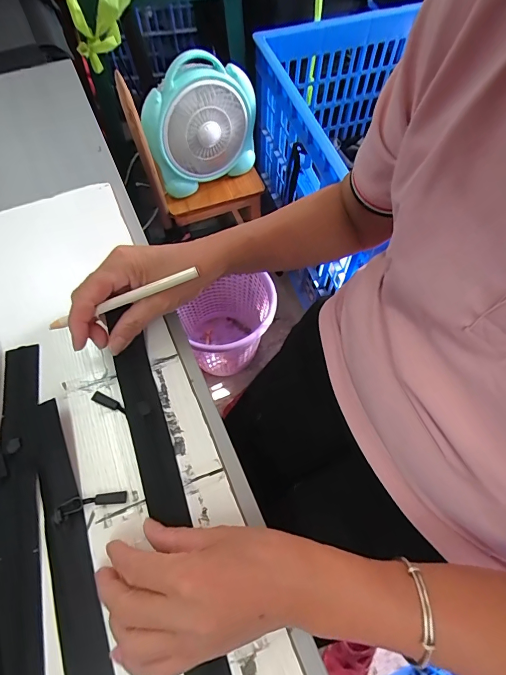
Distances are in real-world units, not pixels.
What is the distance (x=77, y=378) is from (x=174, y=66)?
614mm

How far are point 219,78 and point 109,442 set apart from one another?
2.405 ft

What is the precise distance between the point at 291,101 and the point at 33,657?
95.1cm

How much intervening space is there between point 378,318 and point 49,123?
2.410 feet

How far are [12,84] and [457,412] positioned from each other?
0.75 meters

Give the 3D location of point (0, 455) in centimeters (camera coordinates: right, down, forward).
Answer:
(-20.7, 9.6, 32.3)

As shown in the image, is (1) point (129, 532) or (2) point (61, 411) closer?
(1) point (129, 532)

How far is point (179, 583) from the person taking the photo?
23.4 centimetres

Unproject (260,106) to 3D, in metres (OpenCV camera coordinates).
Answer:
(0.018, -0.564, 0.965)

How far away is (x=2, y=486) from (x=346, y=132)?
1.21 metres

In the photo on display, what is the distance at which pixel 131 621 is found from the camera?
24.6 cm

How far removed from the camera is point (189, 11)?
1.43 m

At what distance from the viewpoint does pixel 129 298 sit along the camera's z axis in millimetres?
333

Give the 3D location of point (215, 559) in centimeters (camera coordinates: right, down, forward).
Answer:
(-2.4, 13.8, 24.5)

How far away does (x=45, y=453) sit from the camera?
1.061 ft

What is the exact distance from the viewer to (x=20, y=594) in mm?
290

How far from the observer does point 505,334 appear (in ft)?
0.81

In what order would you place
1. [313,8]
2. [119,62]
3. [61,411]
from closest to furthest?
[61,411], [313,8], [119,62]

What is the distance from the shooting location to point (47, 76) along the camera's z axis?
0.62m

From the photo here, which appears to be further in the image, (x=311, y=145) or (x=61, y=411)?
(x=311, y=145)

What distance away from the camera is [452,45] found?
22.3 centimetres

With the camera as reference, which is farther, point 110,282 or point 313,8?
point 313,8

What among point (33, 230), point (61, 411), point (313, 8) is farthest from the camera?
point (313, 8)
